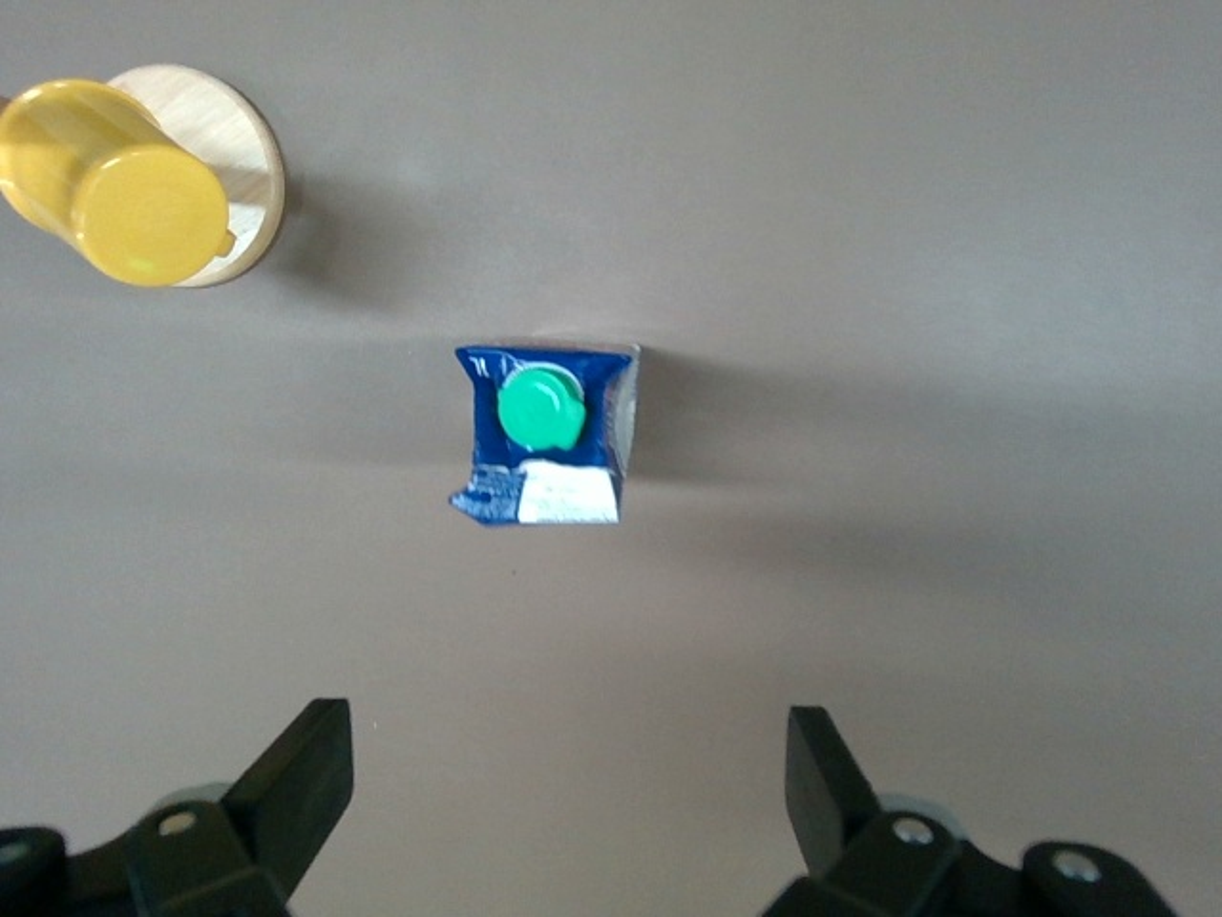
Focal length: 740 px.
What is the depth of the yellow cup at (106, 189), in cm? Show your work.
Actual size ≈ 6.2 cm
Edges: (62, 237), (160, 132)
Apparent size = sqrt((160 - 62)^2 + (237 - 132)^2) = 144 px
Depth = focal length * actual size / apparent size = 740 * 6.2 / 144 = 31.9 cm
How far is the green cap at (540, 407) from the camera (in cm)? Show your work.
Actual size ≈ 3.4 cm
Edges: (499, 407), (585, 407)
Apparent size = 585 - 499 = 86 px
Depth = focal length * actual size / apparent size = 740 * 3.4 / 86 = 29.3 cm
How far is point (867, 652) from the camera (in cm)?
51.3
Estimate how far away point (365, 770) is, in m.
0.542
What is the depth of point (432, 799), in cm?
54.4
